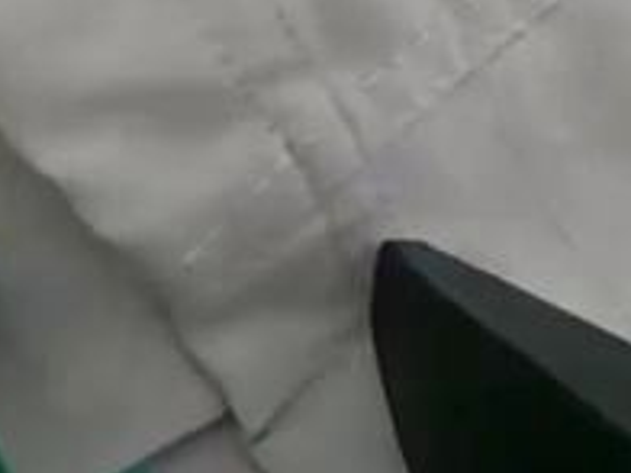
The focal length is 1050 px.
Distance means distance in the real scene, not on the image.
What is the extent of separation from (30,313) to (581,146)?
0.218 feet

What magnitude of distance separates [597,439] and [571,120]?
61 mm

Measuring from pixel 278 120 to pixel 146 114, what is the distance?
0.56 inches

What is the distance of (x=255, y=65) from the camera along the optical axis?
11.0cm

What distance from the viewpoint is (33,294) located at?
109 millimetres

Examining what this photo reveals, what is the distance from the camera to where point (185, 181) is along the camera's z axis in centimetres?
10.8

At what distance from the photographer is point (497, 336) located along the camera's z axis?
0.088 m

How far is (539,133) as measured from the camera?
0.418ft

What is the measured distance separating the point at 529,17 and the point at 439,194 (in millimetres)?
23

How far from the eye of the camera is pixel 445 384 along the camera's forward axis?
95mm

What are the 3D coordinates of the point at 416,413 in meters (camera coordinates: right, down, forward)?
(0.008, 0.016, 0.101)

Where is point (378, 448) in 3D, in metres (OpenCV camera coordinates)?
(0.006, 0.023, 0.122)

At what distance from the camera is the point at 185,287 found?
4.34 inches

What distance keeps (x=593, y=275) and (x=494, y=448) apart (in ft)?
0.165

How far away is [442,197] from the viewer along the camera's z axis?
0.401 ft

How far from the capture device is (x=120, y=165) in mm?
105

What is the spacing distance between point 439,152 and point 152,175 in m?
0.033

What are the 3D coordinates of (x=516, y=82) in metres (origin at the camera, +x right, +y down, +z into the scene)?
(0.022, -0.018, 0.125)
